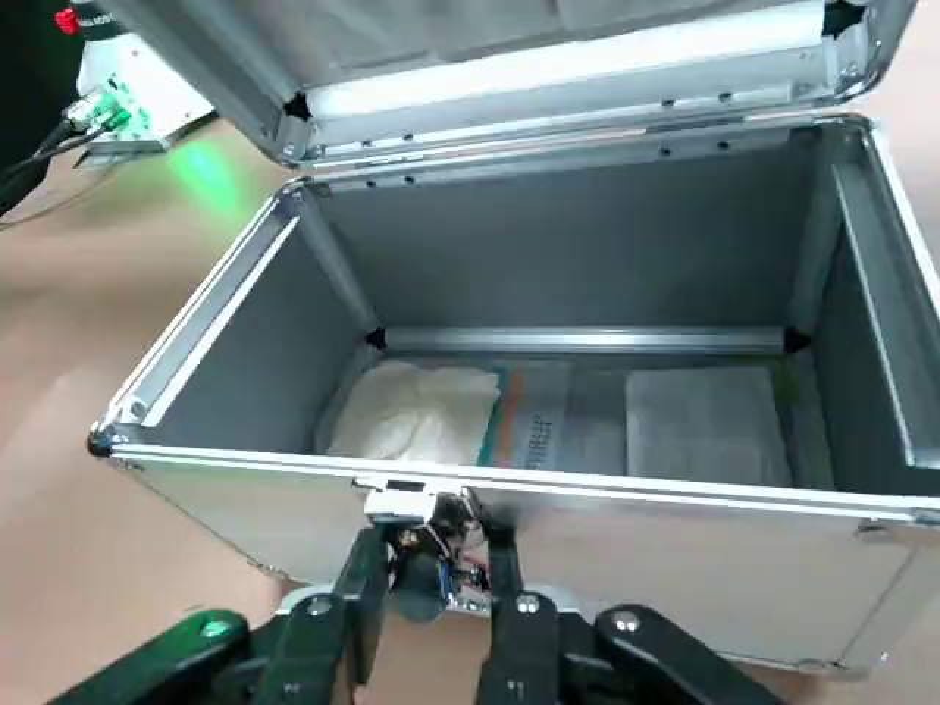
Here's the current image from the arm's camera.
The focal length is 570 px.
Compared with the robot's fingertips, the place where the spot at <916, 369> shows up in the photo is higher.
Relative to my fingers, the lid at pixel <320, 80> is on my left.
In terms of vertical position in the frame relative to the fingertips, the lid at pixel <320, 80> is further up.
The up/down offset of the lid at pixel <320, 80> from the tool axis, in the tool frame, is 17.1cm up.
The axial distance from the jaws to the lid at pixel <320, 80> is 13.2cm.
